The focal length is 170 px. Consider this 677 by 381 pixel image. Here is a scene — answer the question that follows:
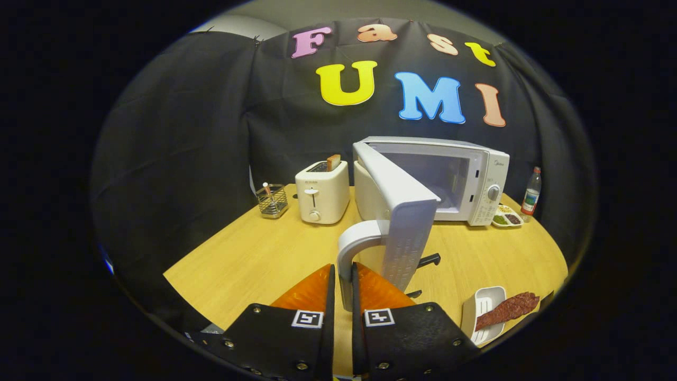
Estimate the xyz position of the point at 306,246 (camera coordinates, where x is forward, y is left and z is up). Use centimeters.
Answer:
(41.0, 9.2, -14.1)

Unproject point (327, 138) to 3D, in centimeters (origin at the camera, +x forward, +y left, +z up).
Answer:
(82.4, 8.0, 33.8)

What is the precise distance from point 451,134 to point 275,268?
3.019 feet

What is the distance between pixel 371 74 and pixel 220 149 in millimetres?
873

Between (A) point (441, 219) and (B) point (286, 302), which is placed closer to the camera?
(B) point (286, 302)

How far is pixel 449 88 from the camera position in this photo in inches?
21.88

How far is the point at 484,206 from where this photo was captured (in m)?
0.35

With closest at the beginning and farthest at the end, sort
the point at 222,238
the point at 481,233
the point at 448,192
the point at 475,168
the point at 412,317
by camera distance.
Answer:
1. the point at 412,317
2. the point at 475,168
3. the point at 481,233
4. the point at 222,238
5. the point at 448,192

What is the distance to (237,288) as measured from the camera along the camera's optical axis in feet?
0.86

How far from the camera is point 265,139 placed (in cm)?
86.6

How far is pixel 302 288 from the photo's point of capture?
98 mm

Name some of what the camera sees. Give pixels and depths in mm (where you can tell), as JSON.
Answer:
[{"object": "wooden table", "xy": [253, 260], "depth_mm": 355}, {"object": "bottle", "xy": [531, 195]}, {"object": "white microwave", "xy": [476, 180], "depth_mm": 337}, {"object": "wire basket", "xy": [272, 202]}, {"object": "small white dish", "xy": [483, 308]}, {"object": "white toaster", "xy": [321, 193], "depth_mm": 456}]

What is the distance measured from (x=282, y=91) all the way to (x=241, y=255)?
924mm

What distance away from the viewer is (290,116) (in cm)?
79.9

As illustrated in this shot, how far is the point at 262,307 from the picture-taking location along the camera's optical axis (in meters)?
0.07

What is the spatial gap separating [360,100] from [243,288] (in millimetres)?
924

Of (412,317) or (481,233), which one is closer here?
(412,317)

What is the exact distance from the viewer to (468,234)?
14.64 inches
